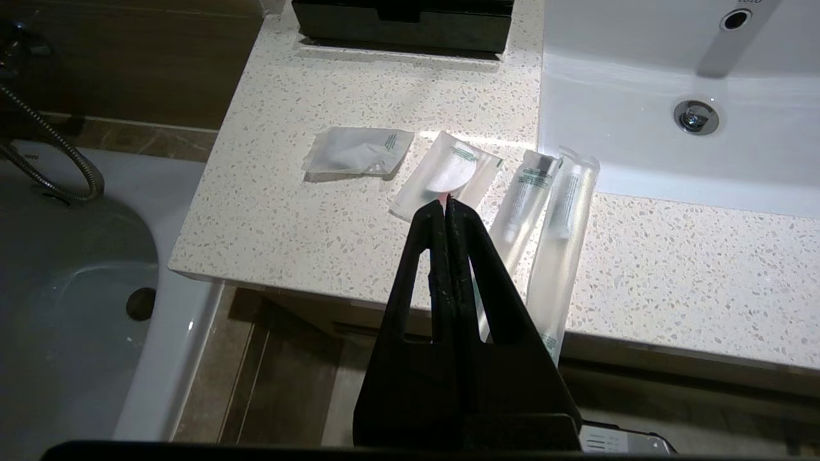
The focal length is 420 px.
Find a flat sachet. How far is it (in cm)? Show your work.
Location: (358, 151)
Endpoints: (307, 154), (408, 148)
Span in the image = sqrt((408 - 307)**2 + (154 - 148)**2) = 101 px
Actual span ~ 9.4 cm
Depth = focal length * actual span / span in the image = 420 * 9.4 / 101 = 39.1 cm
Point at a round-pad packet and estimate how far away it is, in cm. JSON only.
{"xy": [449, 176], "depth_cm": 37.4}
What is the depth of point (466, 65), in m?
0.43
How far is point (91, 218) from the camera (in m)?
0.79
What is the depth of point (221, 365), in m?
0.55
